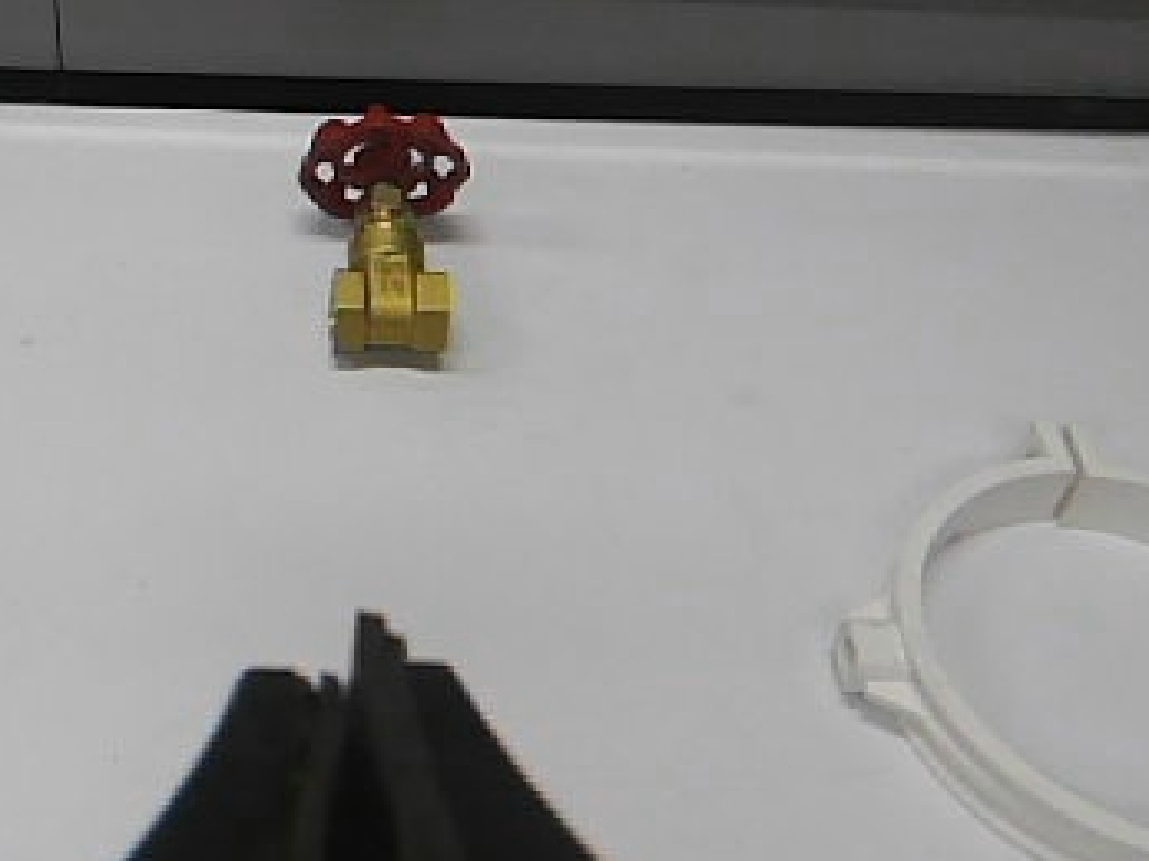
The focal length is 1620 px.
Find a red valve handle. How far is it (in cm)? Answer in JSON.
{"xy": [379, 150], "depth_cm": 49.2}
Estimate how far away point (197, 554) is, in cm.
42.8
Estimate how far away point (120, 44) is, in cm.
55.3
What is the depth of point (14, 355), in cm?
47.4
